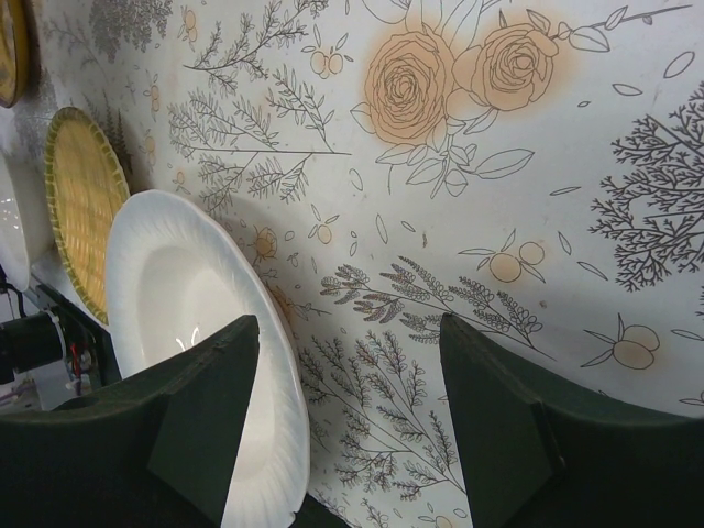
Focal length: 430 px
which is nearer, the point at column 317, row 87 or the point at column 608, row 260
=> The point at column 608, row 260, it seems.
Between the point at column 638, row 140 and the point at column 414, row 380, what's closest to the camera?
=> The point at column 638, row 140.
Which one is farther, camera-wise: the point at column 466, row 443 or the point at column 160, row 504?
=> The point at column 466, row 443 is further.
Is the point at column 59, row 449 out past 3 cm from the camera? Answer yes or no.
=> Yes.
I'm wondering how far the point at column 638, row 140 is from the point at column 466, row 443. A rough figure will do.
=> They're about 10 cm apart.
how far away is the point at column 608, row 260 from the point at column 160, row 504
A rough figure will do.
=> Close to 13 cm.
